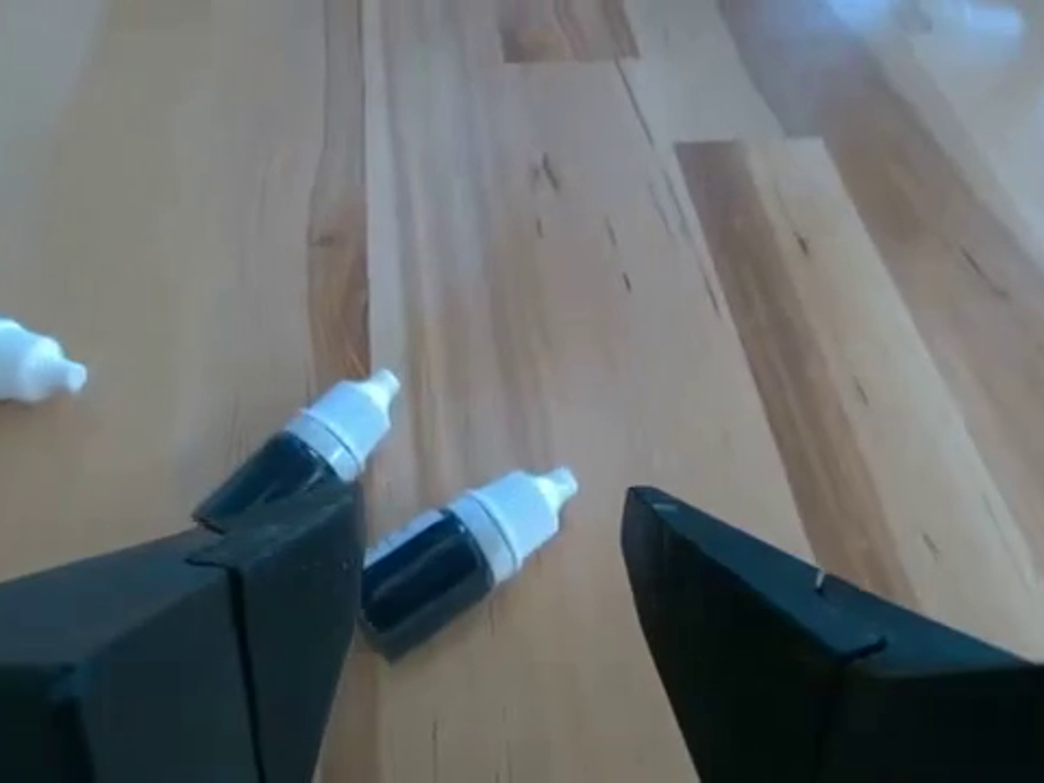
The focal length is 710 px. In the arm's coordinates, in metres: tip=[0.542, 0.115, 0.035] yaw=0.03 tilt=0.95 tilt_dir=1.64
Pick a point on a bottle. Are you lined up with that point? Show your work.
Bottle: pixel (455, 553)
Spot straight below the gripper: (502, 563)
Error right in the image: about -0.008 m
Error up in the image: about 0.001 m
Image right, in the arm's axes = (cos(yaw), sin(yaw)) = (cos(0.03), sin(0.03)) = (1.000, 0.030)
Image up, in the arm's axes = (-sin(yaw), cos(yaw)) = (-0.030, 1.000)
Move = error right * image right + error up * image up = -0.008 * (1.000, 0.030) + 0.001 * (-0.030, 1.000) = (-0.008, 0.001) m
New position = tip + move = (0.542, 0.115) + (-0.008, 0.001) = (0.534, 0.116) m
Length of the move = sqrt((-0.008)^2 + 0.001^2) = 0.008 m
Lined up (within 0.02 m)? 0.008 < 0.02, so yes
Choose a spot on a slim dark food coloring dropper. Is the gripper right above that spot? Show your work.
Slim dark food coloring dropper: pixel (316, 453)
Spot straight below the gripper: (502, 563)
Error right in the image: about -0.034 m
Error up in the image: about 0.021 m
Image right, in the arm's axes = (cos(yaw), sin(yaw)) = (cos(0.03), sin(0.03)) = (1.000, 0.030)
Image up, in the arm's axes = (-sin(yaw), cos(yaw)) = (-0.030, 1.000)
Move = error right * image right + error up * image up = -0.034 * (1.000, 0.030) + 0.021 * (-0.030, 1.000) = (-0.035, 0.020) m
New position = tip + move = (0.542, 0.115) + (-0.035, 0.020) = (0.507, 0.135) m
Length of the move = sqrt((-0.035)^2 + 0.020^2) = 0.040 m
Lined up (within 0.02 m)? 0.040 >= 0.02, so no
